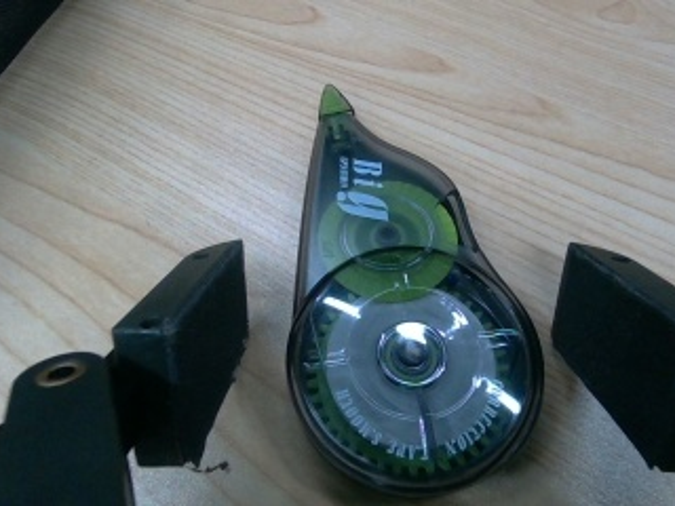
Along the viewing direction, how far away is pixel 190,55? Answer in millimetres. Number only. 153
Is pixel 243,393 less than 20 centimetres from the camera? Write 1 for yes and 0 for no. 1
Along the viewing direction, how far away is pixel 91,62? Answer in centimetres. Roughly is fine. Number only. 15
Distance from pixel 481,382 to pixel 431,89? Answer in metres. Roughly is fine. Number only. 0.09
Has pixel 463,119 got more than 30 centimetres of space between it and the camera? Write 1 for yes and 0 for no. 0
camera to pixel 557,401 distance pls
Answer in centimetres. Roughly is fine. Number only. 9
